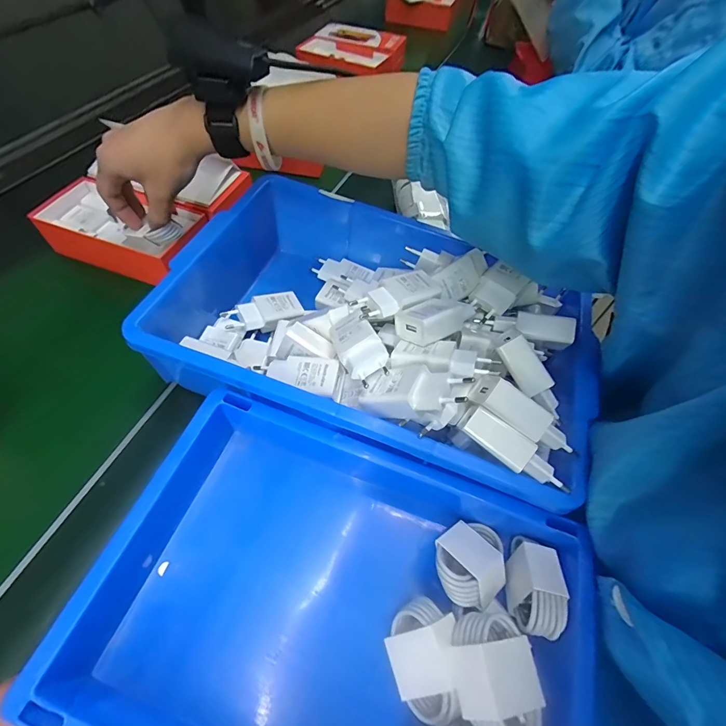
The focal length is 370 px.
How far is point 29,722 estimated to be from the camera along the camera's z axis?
0.194 m

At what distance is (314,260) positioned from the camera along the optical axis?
0.461 metres

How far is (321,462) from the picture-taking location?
0.331m

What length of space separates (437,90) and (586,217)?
0.146 metres

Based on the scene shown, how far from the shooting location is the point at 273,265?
0.467 meters

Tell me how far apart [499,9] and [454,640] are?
3.924ft

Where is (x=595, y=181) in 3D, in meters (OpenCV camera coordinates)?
(0.136, -0.106, 0.217)

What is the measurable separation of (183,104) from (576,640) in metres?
0.503

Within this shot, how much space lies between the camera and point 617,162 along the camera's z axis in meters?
0.205

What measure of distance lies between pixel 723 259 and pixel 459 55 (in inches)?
45.39

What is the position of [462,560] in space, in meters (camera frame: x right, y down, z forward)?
(0.072, 0.143, 0.270)

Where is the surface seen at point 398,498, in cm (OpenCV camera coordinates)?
(3.0, 11.7, 32.3)

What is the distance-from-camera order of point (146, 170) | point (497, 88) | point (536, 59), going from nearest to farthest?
1. point (497, 88)
2. point (146, 170)
3. point (536, 59)

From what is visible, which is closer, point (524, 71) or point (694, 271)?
point (694, 271)

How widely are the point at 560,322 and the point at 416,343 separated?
0.408 ft

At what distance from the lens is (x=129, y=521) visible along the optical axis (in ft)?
0.805

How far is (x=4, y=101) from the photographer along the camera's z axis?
2.732 ft

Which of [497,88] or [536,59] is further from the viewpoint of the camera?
[536,59]

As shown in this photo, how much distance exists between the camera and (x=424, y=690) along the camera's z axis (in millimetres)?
239

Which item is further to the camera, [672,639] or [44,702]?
[44,702]

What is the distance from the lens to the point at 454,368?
0.282 meters

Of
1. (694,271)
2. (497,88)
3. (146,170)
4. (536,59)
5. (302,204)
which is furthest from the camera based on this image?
(536,59)

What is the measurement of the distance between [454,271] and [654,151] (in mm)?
183
